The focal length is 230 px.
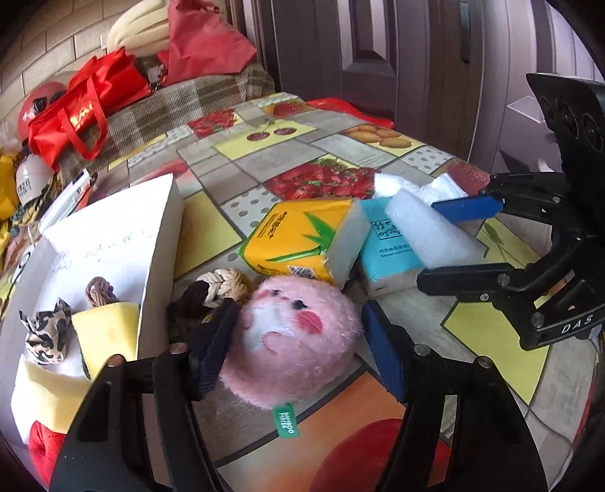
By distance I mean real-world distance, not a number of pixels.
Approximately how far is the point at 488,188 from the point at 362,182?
0.135 m

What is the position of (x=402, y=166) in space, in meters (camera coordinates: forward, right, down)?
(0.255, 0.127, -0.100)

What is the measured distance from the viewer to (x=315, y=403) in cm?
10.3

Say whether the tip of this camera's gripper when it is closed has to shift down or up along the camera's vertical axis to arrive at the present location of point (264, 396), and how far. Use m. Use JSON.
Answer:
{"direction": "down", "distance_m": 0.026}

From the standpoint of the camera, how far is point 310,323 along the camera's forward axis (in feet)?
0.307

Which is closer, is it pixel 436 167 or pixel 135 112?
pixel 436 167

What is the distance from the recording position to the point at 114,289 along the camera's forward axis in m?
0.158

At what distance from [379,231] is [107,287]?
0.193 meters

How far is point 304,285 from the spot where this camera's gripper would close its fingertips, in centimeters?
2.8

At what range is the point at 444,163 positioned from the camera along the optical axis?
10.03 inches

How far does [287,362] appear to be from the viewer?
0.274 feet

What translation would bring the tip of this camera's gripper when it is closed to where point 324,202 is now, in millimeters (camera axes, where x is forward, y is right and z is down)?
(10, 16, -63)

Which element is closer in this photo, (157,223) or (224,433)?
(224,433)

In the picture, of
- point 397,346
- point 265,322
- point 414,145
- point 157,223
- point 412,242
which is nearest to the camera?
point 397,346

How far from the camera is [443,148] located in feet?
1.342

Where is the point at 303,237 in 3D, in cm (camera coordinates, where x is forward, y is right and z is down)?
(12.7, 0.2, -0.6)

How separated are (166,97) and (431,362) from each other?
0.751 metres

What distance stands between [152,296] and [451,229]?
0.182 m

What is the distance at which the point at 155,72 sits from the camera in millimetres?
509

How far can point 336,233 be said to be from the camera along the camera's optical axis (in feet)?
0.387

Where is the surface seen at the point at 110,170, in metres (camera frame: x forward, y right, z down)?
(0.363, -0.412, -0.168)

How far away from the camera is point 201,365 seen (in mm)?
66

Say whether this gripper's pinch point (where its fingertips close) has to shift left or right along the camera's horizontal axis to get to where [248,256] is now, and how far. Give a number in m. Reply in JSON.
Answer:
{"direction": "left", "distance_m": 0.033}

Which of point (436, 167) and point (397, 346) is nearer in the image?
point (397, 346)

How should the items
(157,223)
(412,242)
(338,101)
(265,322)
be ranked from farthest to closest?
1. (338,101)
2. (157,223)
3. (412,242)
4. (265,322)

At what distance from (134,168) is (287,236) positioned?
411 mm

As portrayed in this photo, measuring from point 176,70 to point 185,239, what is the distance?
0.638 metres
